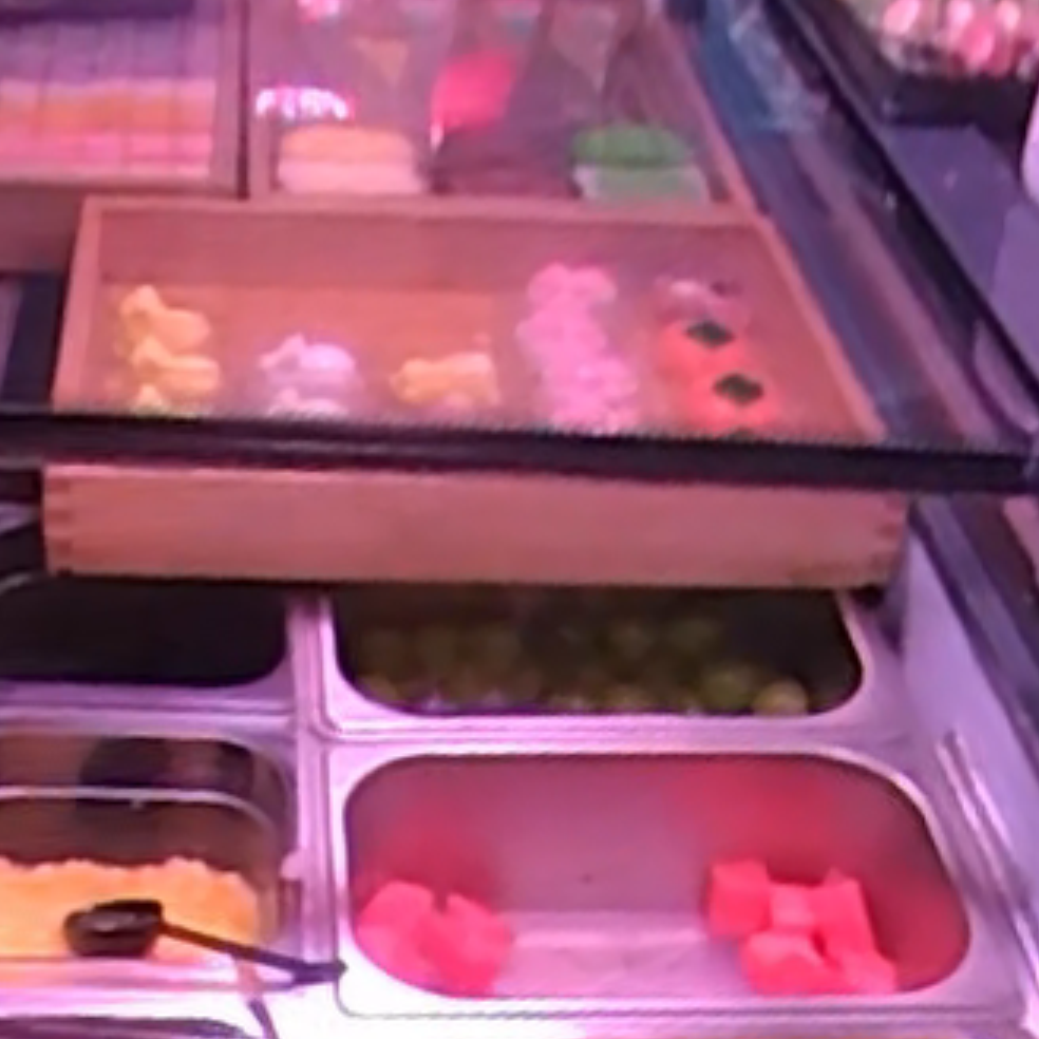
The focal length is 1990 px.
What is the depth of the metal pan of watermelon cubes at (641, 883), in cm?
81.7
